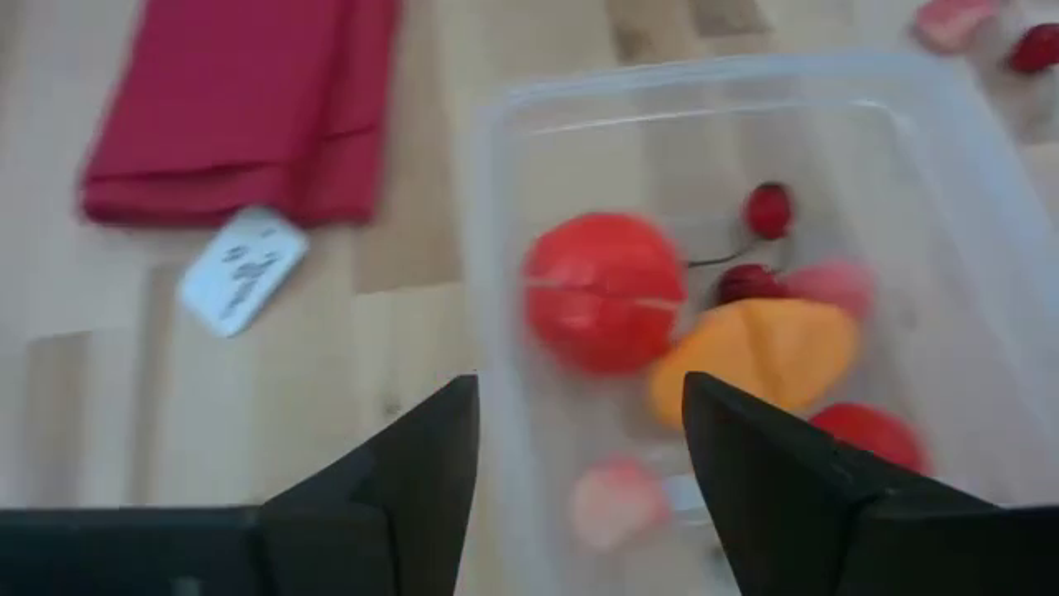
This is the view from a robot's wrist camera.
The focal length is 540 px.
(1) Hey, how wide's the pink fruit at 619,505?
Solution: 3.5 cm
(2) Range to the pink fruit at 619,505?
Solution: 19.7 cm
